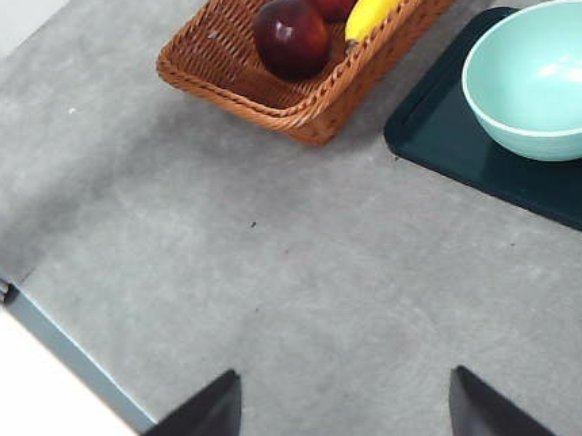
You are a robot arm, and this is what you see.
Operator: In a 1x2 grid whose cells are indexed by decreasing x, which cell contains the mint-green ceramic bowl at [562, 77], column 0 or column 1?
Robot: column 0
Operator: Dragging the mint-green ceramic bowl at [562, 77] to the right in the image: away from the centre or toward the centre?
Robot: away from the centre
